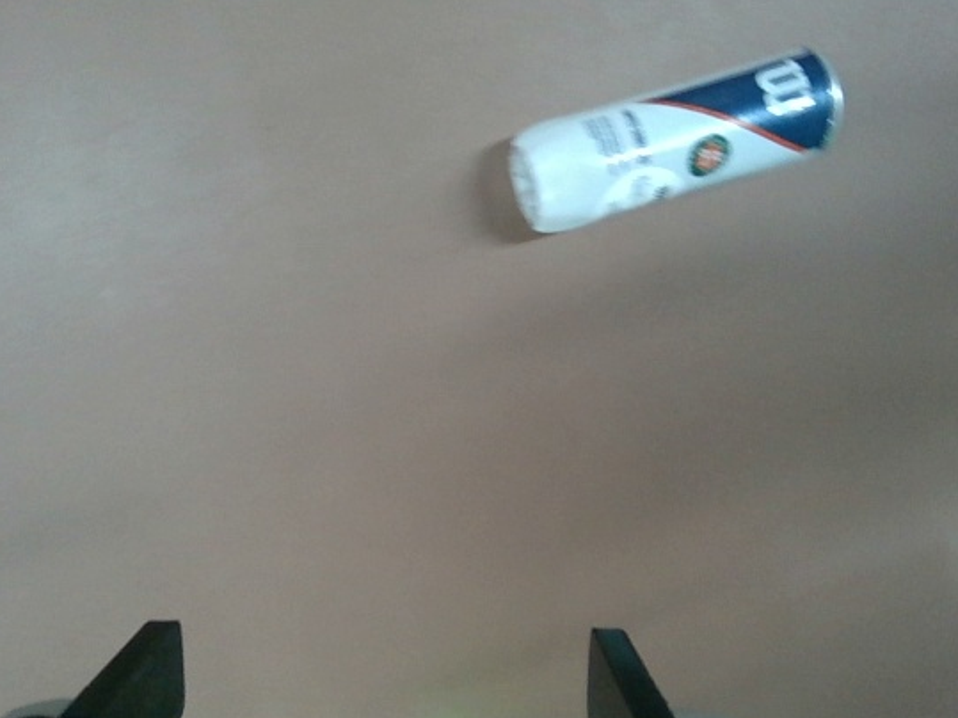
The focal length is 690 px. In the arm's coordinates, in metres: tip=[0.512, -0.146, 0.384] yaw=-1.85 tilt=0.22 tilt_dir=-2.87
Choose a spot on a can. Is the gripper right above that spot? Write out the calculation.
Can: at (589, 166)
Spot straight below the gripper: (359, 350)
Offset right in the picture ≈ 0.156 m
Offset up in the picture ≈ 0.132 m
Picture right, in the arm's axes = (cos(yaw), sin(yaw)) = (cos(-1.85), sin(-1.85)) = (-0.276, -0.961)
Picture up, in the arm's axes = (-sin(yaw), cos(yaw)) = (0.961, -0.276)
Move = offset right × picture right + offset up × picture up = 0.156 × (-0.276, -0.961) + 0.132 × (0.961, -0.276) = (0.084, -0.186) m
New position = tip + move = (0.512, -0.146) + (0.084, -0.186) = (0.596, -0.332) m
Distance to move = √(0.084² + (-0.186)²) = 0.204 m
Lined up (within 0.02 m)? 0.204 ≥ 0.02, so no
